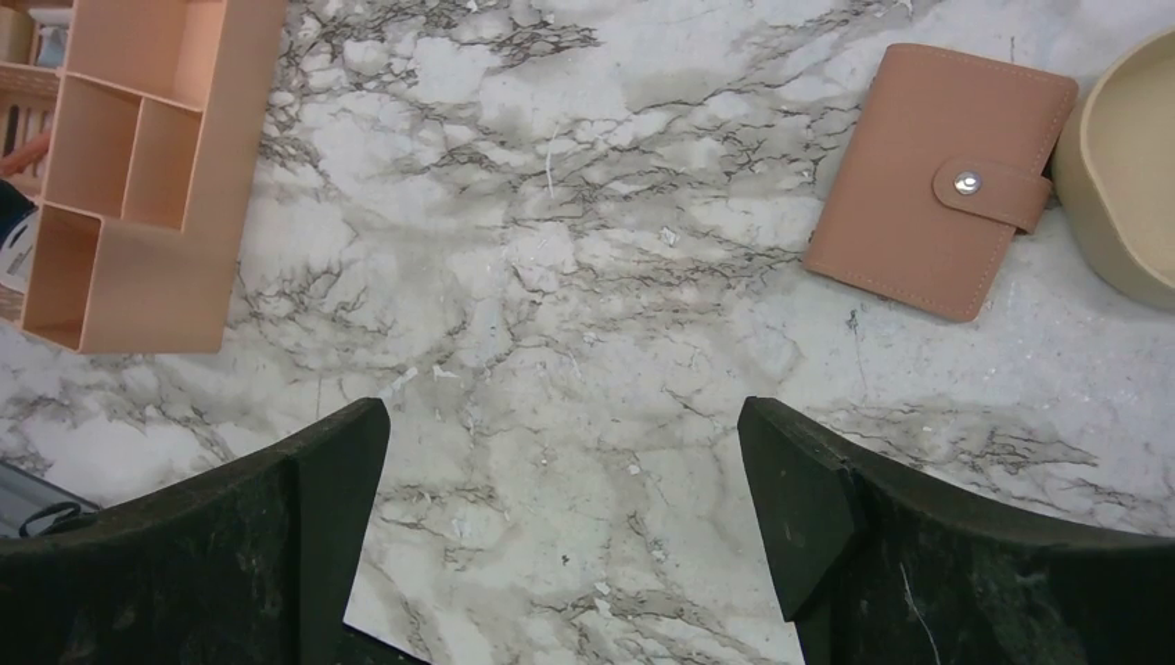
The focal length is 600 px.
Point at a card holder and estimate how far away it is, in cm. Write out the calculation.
Position in the image: (940, 187)
Edges: (897, 300), (991, 60)
Size in pixels = sqrt((991 - 897)^2 + (300 - 60)^2) = 258 px
Actual size ≈ 10.4 cm
Distance = focal length * actual size / size in pixels = 600 * 10.4 / 258 = 24.2 cm
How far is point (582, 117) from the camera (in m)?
0.334
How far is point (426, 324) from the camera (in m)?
0.368
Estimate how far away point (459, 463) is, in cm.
35.8
